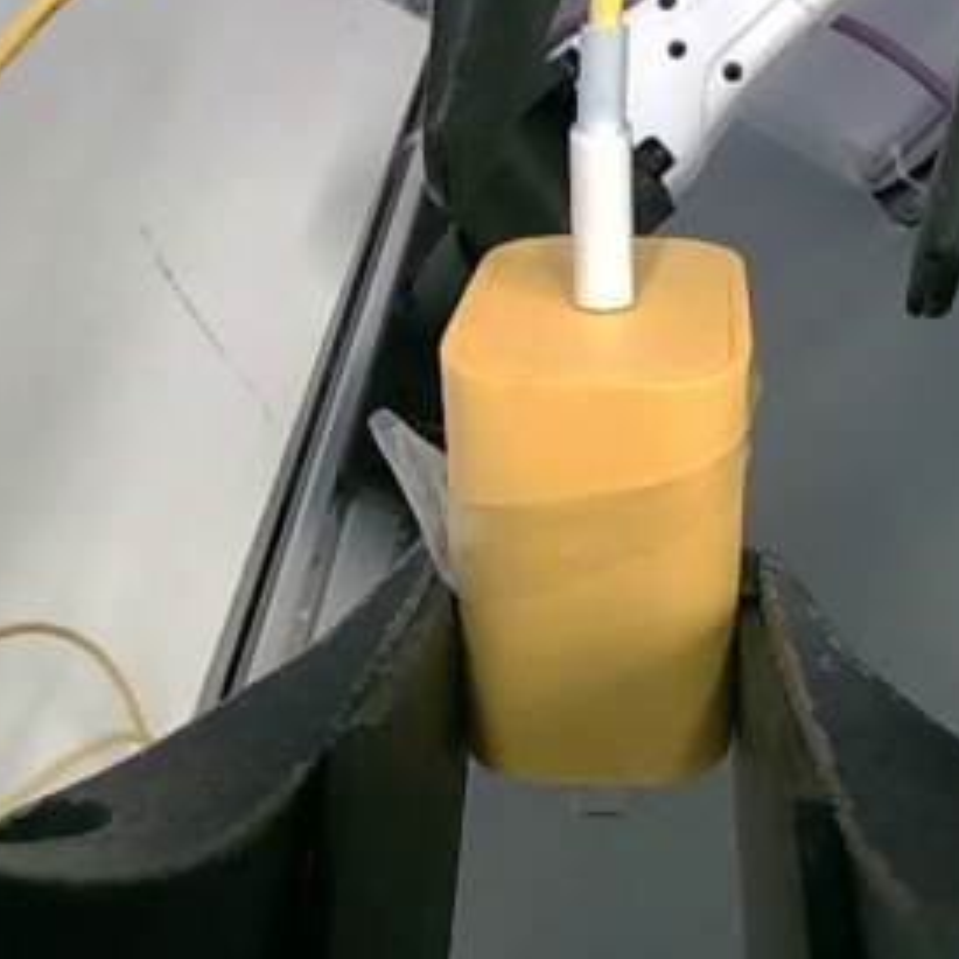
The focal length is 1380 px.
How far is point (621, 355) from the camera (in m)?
0.122
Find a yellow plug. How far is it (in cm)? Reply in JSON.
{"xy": [596, 428], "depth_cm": 11.9}
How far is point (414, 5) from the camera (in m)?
0.761
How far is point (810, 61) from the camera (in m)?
0.833
